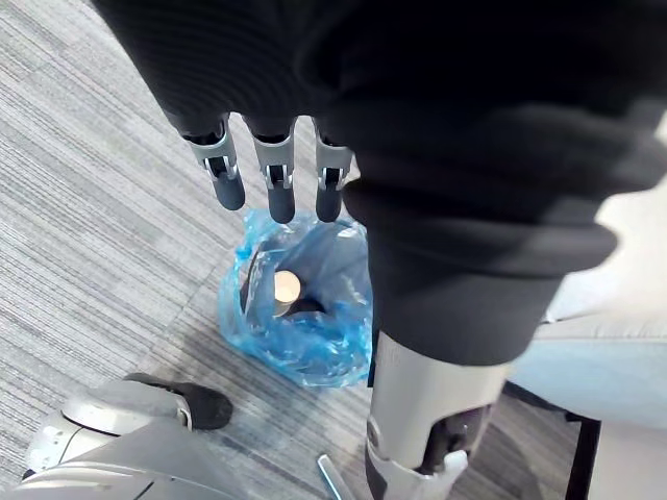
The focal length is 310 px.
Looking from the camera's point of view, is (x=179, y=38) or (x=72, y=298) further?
(x=72, y=298)

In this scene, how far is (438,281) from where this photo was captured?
0.203 ft

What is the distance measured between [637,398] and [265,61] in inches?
31.54

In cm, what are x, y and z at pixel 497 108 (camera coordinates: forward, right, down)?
(4.7, 2.3, -2.3)

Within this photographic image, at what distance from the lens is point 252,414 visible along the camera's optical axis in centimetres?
57.6

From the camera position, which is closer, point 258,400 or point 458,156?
point 458,156

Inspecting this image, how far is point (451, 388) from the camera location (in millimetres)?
72

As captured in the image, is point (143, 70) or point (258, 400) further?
point (258, 400)

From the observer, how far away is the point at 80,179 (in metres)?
0.552

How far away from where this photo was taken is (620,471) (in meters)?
0.814

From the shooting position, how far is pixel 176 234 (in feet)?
1.939

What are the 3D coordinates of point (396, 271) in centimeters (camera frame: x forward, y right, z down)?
(6.7, 1.2, 0.2)

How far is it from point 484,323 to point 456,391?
20 millimetres

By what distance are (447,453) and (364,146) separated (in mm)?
81

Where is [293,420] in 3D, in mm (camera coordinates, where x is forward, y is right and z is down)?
(601, -90, 303)

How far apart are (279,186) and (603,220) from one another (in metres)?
0.520

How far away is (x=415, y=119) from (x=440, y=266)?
0.027 meters

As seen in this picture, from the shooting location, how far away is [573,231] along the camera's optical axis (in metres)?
0.054

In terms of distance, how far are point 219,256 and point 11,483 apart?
43.1cm

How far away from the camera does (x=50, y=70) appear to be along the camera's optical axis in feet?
1.870

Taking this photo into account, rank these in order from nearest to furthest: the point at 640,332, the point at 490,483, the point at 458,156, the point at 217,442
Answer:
the point at 458,156 < the point at 640,332 < the point at 217,442 < the point at 490,483

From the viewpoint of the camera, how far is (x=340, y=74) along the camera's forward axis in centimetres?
6.1

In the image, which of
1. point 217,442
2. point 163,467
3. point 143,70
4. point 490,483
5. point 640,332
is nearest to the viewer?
point 143,70
